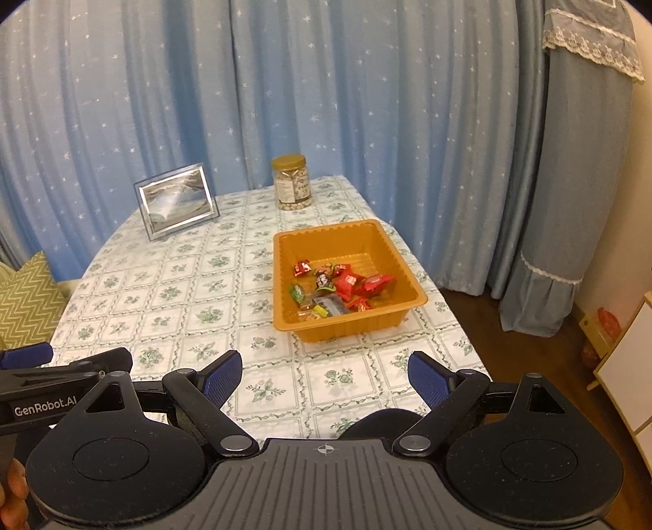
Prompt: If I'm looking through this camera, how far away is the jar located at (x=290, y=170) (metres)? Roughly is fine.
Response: 0.78 m

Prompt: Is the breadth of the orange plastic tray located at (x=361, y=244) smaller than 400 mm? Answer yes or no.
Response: Yes

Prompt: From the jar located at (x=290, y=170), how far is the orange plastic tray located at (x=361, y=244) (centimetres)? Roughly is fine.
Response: 32 cm

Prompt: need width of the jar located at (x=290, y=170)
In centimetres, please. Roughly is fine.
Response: 9 cm

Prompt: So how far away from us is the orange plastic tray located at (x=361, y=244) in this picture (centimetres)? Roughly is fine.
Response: 63 cm

